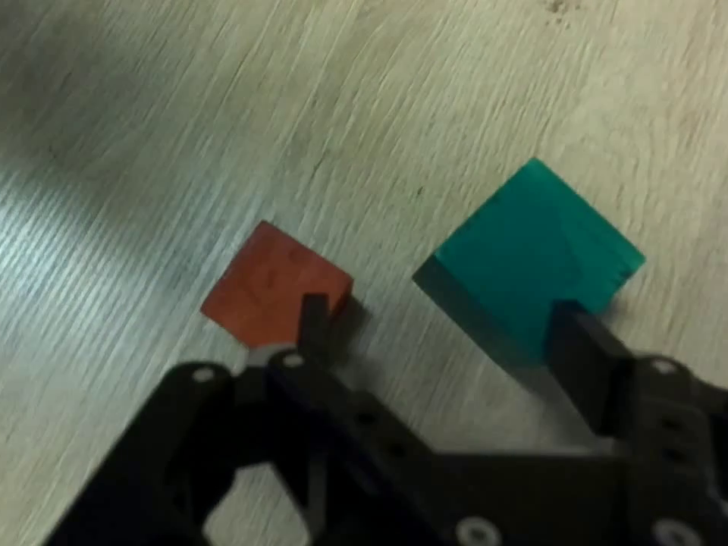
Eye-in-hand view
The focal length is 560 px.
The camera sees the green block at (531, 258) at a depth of 18.3 cm.
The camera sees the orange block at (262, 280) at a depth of 18.7 cm.
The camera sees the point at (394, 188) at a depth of 23.8 cm.
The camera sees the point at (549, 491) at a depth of 9.1 cm.
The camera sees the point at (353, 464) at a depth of 8.7 cm.
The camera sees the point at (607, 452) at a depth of 22.4 cm.
